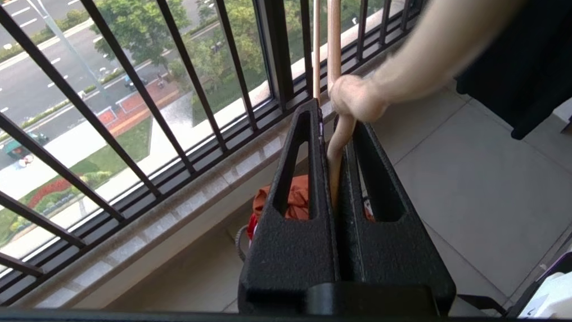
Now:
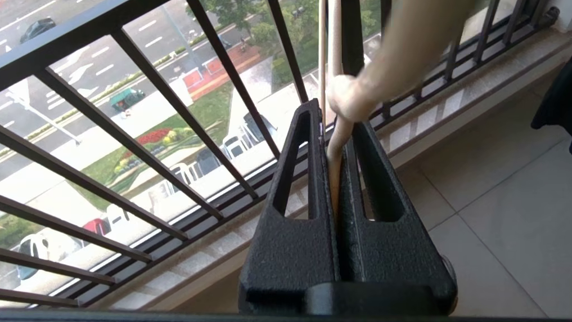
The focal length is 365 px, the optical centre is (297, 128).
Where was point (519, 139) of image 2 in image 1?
[422, 114]
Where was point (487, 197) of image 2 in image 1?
[402, 162]
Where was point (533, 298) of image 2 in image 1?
[448, 240]
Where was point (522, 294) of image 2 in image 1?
[439, 239]
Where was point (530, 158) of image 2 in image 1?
[432, 128]
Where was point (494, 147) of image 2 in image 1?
[403, 121]
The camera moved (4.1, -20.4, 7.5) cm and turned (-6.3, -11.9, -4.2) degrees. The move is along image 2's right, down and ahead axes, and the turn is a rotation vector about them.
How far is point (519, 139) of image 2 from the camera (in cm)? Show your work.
Same point in image 1: (422, 114)
Lens distortion: small
With the camera's turn undone = (422, 114) rotated by (6.3, 11.9, 4.2) degrees = (519, 83)
Parallax in y = 83 - 139 = -56 px
Pixels from centre = 83 - 128 = -45 px
Depth = (focal length · move down - pixels from centre · move ahead) / parallax = (365 · (-20.4) - (-45) · 7.5) / (-56) = (-7446 - (-337.5)) / (-56) = -7108.5 / (-56) = 126.9 cm
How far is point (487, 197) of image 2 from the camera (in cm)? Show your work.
Same point in image 1: (402, 162)
Lens distortion: small
With the camera's turn undone = (402, 162) rotated by (6.3, 11.9, 4.2) degrees = (488, 134)
Parallax in y = 134 - 197 = -63 px
Pixels from centre = 134 - 128 = 6 px
Depth = (focal length · move down - pixels from centre · move ahead) / parallax = (365 · (-20.4) - 6 · 7.5) / (-63) = (-7446 - 45) / (-63) = -7491 / (-63) = 118.9 cm
